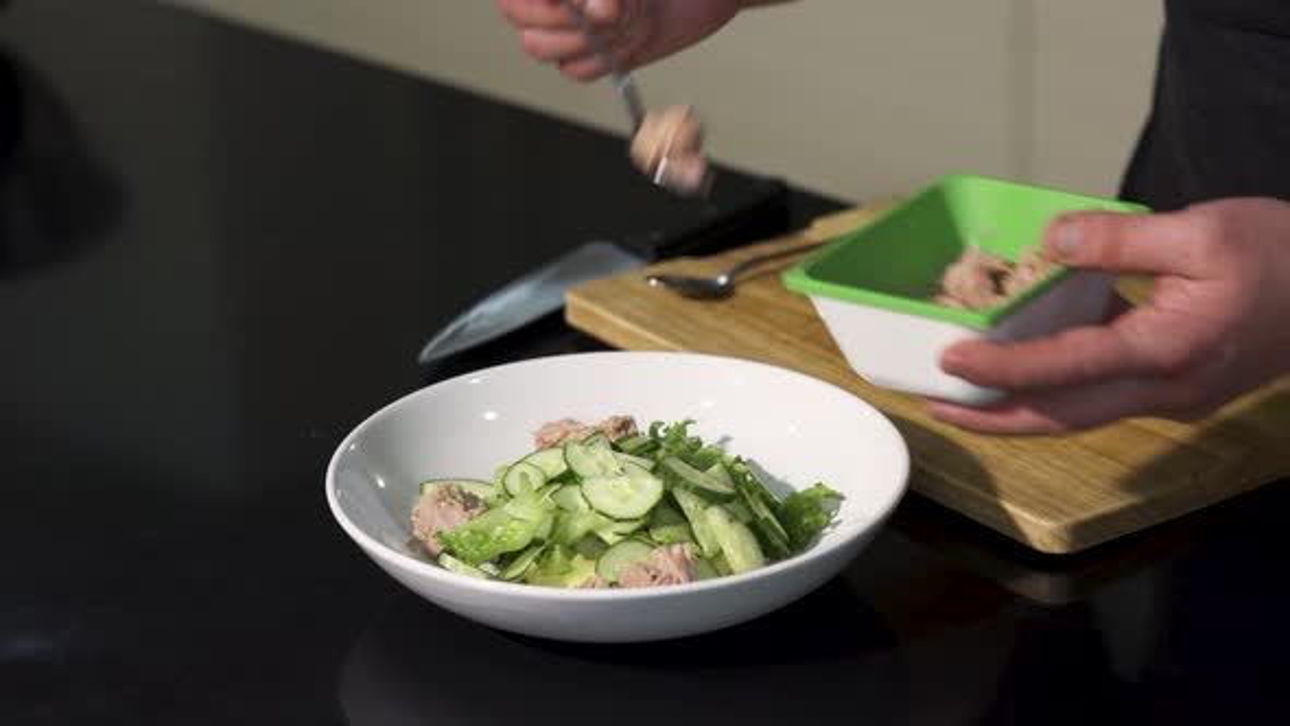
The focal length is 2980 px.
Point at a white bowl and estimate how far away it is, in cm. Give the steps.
Location: (593, 392)
Opposite edges: (326, 488), (908, 471)
Size in pixels = sqrt((908 - 326)^2 + (488 - 471)^2) = 582 px
Real size ≈ 24.8 cm
Distance = focal length * real size / size in pixels = 2980 * 24.8 / 582 = 127.0 cm
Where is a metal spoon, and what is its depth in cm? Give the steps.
Location: (722, 278)
Opposite edges: (652, 285), (827, 243)
Size in pixels = sqrt((827 - 652)^2 + (285 - 243)^2) = 180 px
Real size ≈ 8.9 cm
Distance = focal length * real size / size in pixels = 2980 * 8.9 / 180 = 147.3 cm
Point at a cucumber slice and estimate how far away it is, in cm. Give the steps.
Location: (624, 493)
Opposite edges: (582, 495), (661, 490)
Size in pixels = sqrt((661 - 582)^2 + (495 - 490)^2) = 79 px
Real size ≈ 3.1 cm
Distance = focal length * real size / size in pixels = 2980 * 3.1 / 79 = 116.9 cm
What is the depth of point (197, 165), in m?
1.75
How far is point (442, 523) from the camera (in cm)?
119.4
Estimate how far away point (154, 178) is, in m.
1.73
